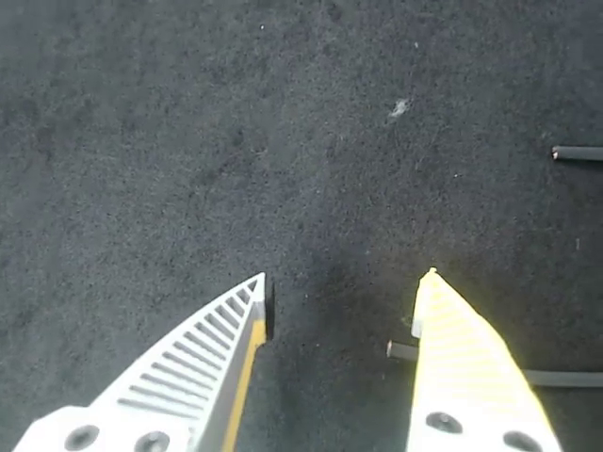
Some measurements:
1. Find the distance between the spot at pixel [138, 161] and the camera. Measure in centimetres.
Approximately 16.2 centimetres.
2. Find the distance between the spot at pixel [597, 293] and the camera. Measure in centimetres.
Approximately 14.2 centimetres.
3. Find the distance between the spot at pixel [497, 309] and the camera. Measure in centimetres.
Approximately 14.5 centimetres.
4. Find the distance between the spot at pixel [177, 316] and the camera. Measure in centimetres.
Approximately 15.6 centimetres.
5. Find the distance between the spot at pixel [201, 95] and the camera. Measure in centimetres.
Approximately 16.1 centimetres.
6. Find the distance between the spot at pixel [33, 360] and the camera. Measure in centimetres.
Approximately 16.0 centimetres.
